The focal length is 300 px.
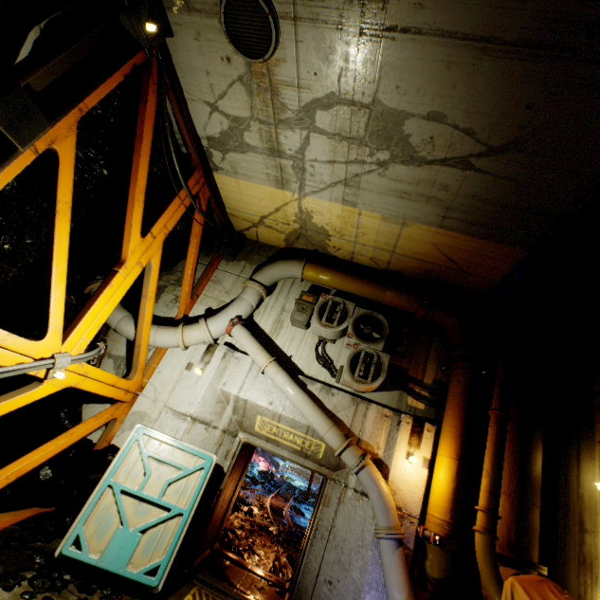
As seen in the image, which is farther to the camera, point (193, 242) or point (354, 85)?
point (193, 242)

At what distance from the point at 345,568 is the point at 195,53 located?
851 cm

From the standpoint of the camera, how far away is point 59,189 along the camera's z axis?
3.84 meters

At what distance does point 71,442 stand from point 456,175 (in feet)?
25.6

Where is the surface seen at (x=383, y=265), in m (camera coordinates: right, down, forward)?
(2.01, -0.81, 7.30)

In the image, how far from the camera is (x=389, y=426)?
5891mm

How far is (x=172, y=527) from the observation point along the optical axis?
4.97m

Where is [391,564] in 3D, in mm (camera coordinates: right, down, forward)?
(1365, 3923, 4477)

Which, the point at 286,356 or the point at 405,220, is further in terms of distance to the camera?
the point at 286,356

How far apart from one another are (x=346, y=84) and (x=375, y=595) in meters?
7.57

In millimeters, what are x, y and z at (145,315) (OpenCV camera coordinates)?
(-3101, 309, 6089)

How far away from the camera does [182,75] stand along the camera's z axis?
4983 millimetres

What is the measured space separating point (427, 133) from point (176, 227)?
5.37 meters

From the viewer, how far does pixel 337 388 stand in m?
6.56

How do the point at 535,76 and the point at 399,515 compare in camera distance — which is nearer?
the point at 535,76

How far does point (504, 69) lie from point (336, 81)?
199 cm

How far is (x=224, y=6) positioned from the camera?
12.6 feet

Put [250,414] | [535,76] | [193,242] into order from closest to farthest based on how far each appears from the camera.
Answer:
1. [535,76]
2. [250,414]
3. [193,242]

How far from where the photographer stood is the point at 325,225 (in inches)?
268

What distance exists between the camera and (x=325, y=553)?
17.5ft

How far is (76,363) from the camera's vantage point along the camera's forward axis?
477 cm

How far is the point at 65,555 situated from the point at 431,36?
836cm

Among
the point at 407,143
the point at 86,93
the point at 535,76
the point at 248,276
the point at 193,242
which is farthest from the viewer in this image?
the point at 248,276
